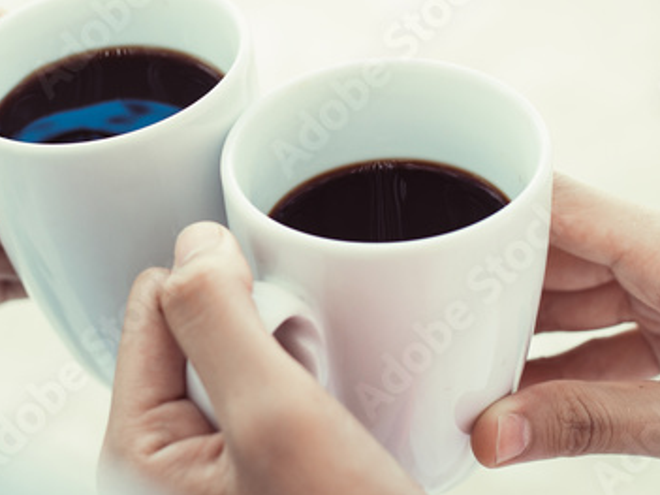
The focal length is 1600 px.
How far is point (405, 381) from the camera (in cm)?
39.7
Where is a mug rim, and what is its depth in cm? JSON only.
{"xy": [390, 66], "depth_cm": 41.7}
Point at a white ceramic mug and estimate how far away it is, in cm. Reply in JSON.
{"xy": [407, 290], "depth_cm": 37.0}
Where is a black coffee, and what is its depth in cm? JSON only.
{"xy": [102, 95], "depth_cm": 45.6}
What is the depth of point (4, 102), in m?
0.456
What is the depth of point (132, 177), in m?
0.397
